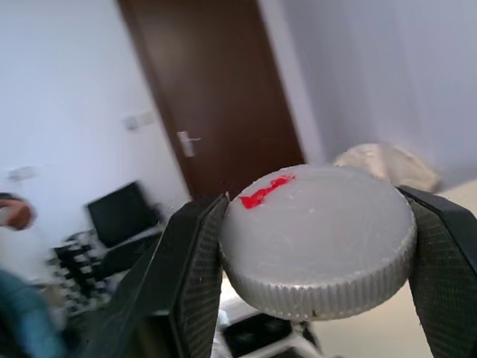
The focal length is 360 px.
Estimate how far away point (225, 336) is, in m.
0.20
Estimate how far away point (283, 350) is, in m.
0.20
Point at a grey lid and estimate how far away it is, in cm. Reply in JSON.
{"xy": [322, 246], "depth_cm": 8.1}
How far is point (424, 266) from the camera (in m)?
0.08
